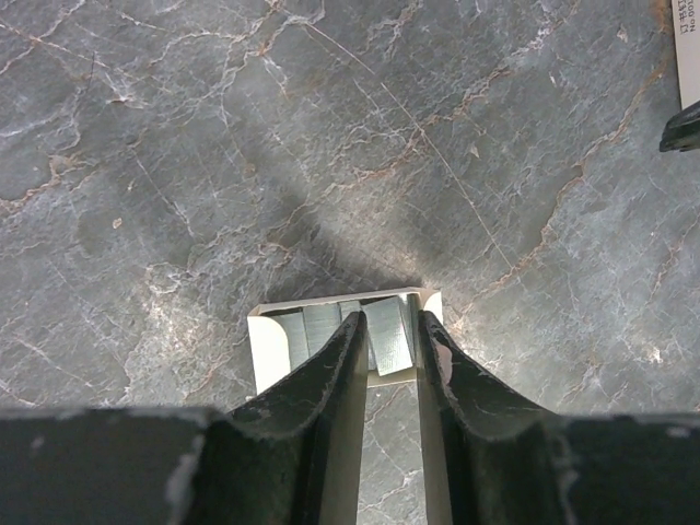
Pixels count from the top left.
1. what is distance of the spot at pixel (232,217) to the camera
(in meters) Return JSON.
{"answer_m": 0.160}
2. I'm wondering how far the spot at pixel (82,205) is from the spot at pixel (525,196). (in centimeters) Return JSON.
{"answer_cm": 14.9}
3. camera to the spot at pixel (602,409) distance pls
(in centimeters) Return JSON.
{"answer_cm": 19.2}
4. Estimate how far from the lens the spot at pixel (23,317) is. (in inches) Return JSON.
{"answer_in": 6.2}
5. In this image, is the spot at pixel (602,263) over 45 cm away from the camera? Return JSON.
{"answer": false}
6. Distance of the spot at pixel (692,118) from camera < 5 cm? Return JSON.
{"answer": false}
